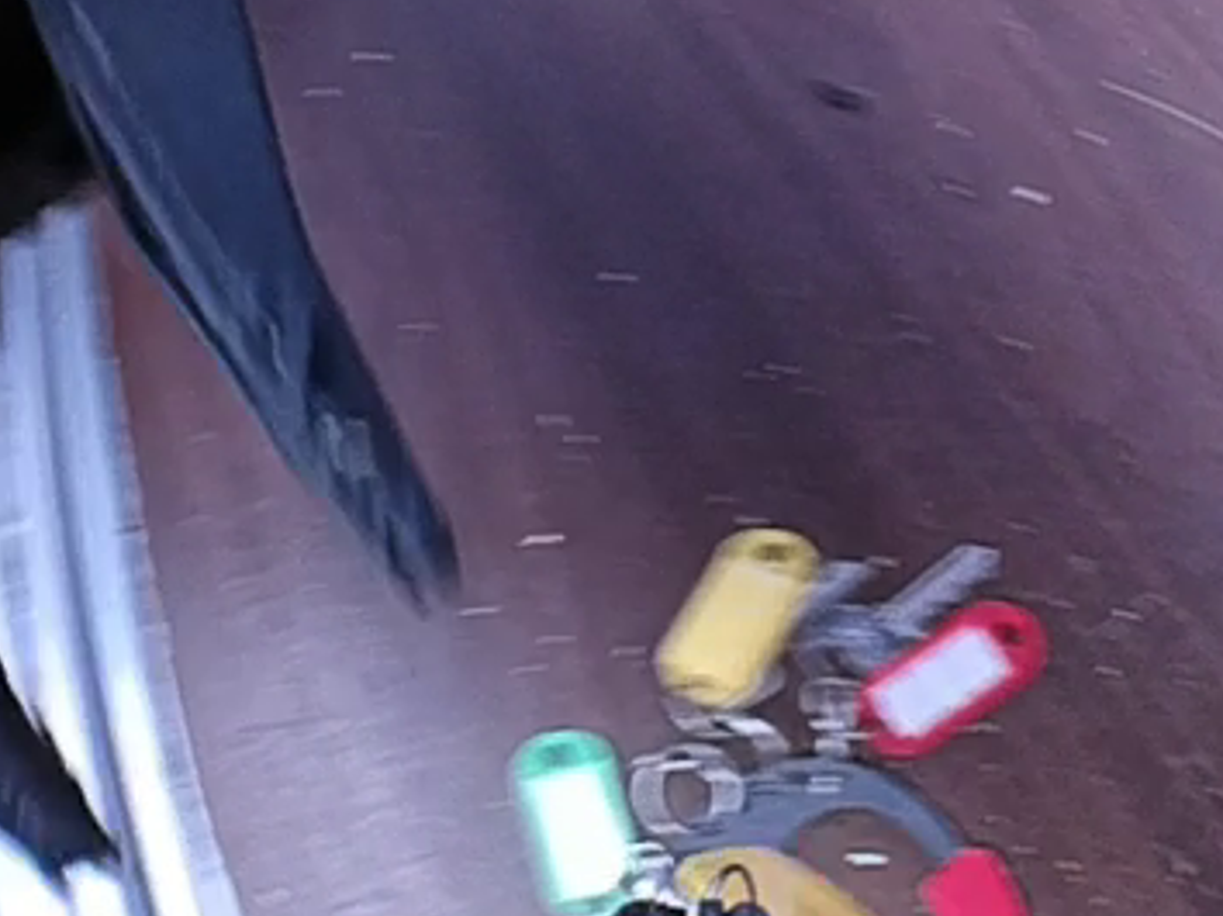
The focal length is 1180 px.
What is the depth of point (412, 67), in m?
0.41
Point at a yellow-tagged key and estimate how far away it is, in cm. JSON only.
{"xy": [723, 641], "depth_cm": 28.0}
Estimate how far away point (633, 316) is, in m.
0.34
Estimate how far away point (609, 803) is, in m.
0.26
